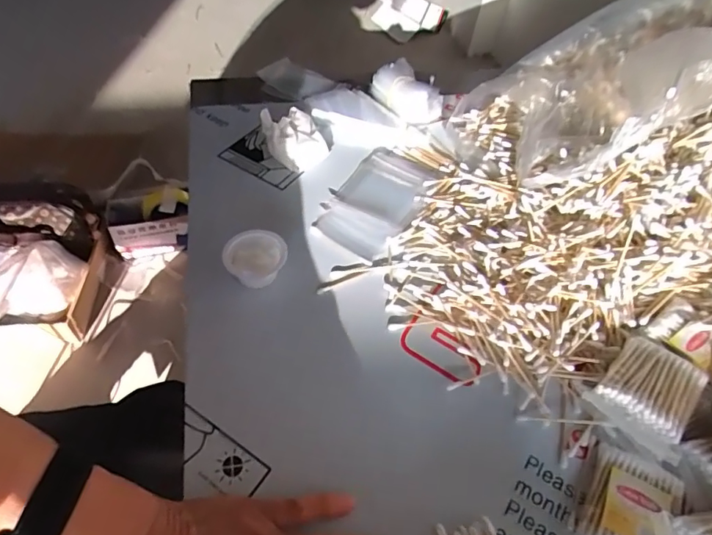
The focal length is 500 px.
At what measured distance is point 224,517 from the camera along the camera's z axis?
31.0 cm

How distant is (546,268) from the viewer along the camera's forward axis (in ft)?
1.49

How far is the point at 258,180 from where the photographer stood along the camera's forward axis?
1.744 feet

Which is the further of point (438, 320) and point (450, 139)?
point (450, 139)

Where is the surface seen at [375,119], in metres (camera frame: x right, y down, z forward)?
(0.023, -0.174, 0.585)

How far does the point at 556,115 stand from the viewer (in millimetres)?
531

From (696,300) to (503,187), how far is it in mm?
197

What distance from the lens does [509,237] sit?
466mm

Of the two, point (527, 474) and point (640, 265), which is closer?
point (527, 474)

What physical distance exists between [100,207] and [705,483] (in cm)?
98.9

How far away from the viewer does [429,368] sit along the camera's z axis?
1.355ft

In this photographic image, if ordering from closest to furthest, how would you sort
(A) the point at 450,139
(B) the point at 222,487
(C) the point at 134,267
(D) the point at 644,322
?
(B) the point at 222,487 → (D) the point at 644,322 → (A) the point at 450,139 → (C) the point at 134,267

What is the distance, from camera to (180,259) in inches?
40.15

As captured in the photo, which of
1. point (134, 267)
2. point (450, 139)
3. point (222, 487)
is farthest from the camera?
point (134, 267)

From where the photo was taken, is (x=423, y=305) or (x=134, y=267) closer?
(x=423, y=305)

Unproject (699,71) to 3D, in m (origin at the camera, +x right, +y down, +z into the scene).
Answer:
(0.284, -0.163, 0.416)

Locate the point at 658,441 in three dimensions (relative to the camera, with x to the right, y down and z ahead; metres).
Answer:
(0.208, 0.119, 0.351)

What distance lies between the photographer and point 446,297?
17.37 inches

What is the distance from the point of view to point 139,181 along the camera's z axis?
1067 millimetres

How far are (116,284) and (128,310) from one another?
0.06 metres

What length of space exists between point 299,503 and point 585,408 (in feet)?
0.75

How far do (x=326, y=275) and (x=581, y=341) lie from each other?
8.75 inches

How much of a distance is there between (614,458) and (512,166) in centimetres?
30.6
